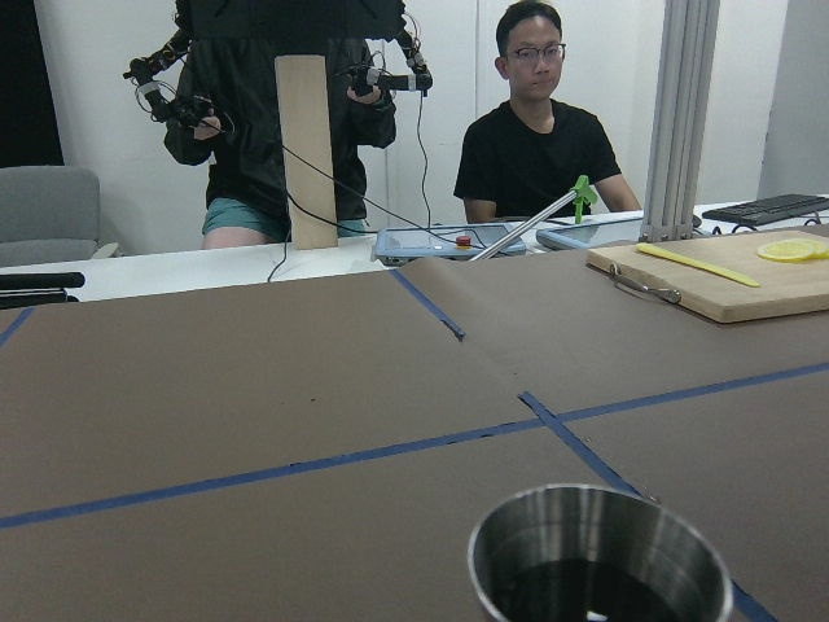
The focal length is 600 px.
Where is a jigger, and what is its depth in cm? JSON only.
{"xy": [600, 557], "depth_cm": 18.2}
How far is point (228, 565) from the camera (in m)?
0.28
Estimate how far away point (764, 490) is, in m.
0.32
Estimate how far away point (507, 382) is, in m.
0.45
